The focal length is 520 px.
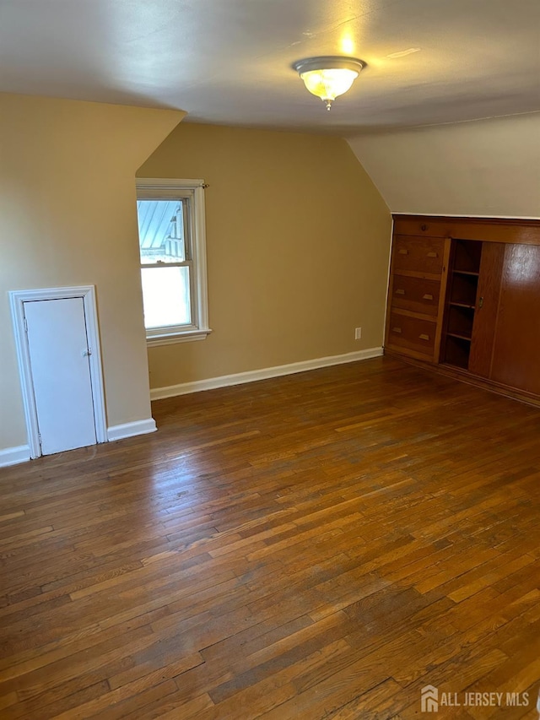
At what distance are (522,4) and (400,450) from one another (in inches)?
112

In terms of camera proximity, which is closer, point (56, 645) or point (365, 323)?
point (56, 645)

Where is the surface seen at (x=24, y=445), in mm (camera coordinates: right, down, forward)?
(-1736, 604, 3660)

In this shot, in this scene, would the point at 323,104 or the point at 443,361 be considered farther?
the point at 443,361

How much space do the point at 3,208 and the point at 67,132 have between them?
0.64m

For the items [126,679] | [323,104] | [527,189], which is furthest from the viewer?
[527,189]

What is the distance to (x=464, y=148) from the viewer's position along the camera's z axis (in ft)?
14.0

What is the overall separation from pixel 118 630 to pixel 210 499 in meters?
1.06

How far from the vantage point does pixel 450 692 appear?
6.40 feet

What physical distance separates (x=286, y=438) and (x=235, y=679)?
213 centimetres

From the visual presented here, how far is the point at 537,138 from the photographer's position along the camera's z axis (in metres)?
3.71

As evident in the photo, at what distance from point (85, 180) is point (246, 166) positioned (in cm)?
174

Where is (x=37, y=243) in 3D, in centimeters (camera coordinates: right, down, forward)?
(-154, -77, 342)

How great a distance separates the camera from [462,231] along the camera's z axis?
5.06m

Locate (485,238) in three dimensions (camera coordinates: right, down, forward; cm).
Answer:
(203, -114, 486)

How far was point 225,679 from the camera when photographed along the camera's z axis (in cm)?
201

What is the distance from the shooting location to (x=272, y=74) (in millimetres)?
2592

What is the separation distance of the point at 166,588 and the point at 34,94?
2971 millimetres

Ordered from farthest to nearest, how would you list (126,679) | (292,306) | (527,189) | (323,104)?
(292,306) → (527,189) → (323,104) → (126,679)

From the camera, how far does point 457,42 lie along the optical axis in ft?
6.79

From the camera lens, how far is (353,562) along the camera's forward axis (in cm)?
265

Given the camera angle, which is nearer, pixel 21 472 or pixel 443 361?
pixel 21 472

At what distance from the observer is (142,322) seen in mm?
3949
